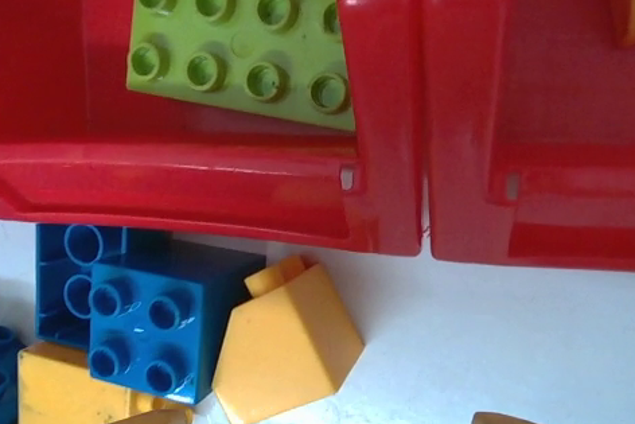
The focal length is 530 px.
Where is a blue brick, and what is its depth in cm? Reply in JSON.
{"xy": [160, 308], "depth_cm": 12.8}
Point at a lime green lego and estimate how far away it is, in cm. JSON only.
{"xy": [238, 42], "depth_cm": 12.8}
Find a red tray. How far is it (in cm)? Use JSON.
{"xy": [20, 125], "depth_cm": 13.9}
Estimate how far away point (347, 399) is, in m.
0.159
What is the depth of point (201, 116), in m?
0.152
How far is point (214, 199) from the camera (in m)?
0.113
